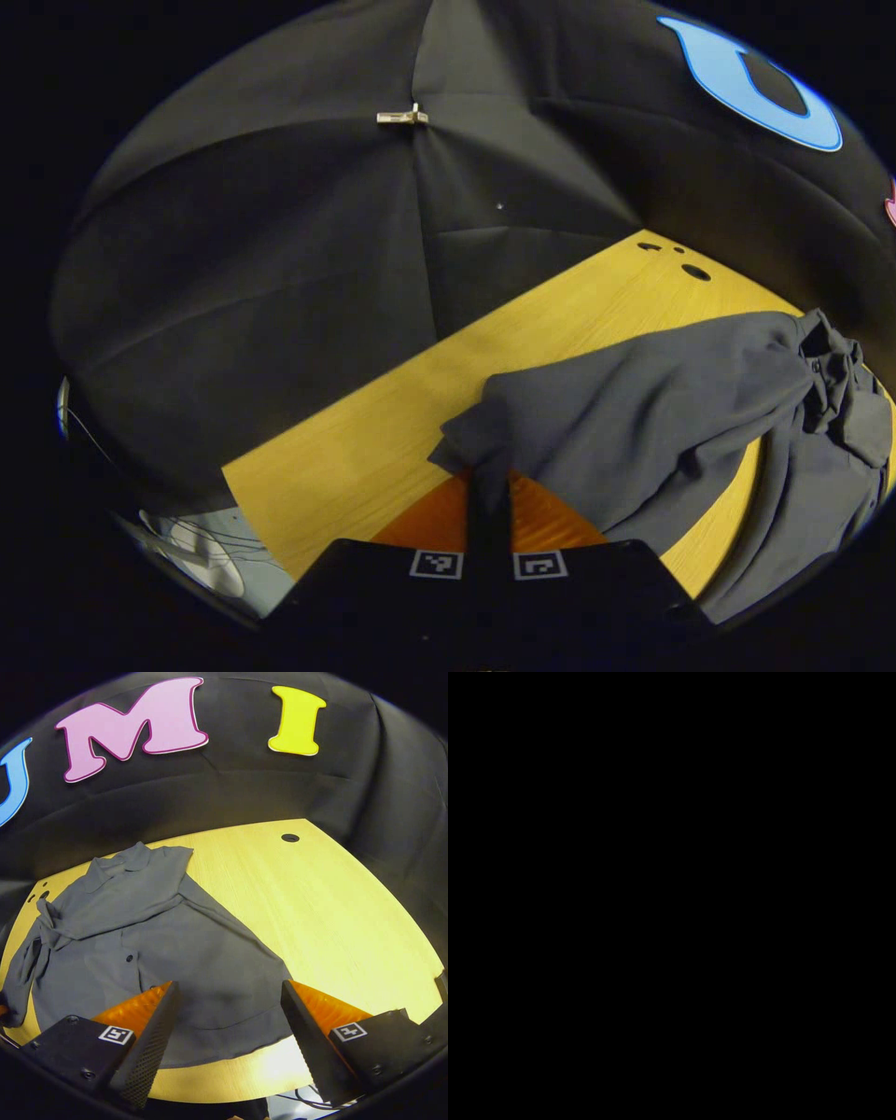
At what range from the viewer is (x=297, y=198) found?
1.310 feet

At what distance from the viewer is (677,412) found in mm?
158

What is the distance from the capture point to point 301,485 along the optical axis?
0.499ft

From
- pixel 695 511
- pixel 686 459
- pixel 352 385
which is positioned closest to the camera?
pixel 695 511

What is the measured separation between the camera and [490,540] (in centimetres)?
7.7

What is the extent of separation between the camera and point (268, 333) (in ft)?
1.581

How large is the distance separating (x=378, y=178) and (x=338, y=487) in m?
0.509

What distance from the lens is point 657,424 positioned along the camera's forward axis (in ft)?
0.502

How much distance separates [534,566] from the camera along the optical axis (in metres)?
0.058

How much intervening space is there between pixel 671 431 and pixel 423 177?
55.9 centimetres

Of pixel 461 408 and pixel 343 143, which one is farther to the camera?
pixel 343 143

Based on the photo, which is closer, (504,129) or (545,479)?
(545,479)

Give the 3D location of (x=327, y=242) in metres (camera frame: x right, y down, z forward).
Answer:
(-0.214, -0.182, 0.466)

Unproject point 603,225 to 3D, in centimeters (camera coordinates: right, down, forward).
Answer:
(30.8, -26.0, 51.3)

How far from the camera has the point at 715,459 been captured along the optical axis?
119 millimetres

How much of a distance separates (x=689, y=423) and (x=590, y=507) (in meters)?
0.103

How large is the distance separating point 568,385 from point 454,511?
0.132 m

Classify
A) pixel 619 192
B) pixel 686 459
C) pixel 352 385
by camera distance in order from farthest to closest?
1. pixel 352 385
2. pixel 619 192
3. pixel 686 459

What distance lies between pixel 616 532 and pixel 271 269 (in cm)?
56.8

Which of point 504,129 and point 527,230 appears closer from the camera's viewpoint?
point 504,129

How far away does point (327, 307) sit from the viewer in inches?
20.64

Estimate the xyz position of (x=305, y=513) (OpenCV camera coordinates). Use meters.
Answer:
(-0.093, 0.119, 0.137)

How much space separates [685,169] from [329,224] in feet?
2.027
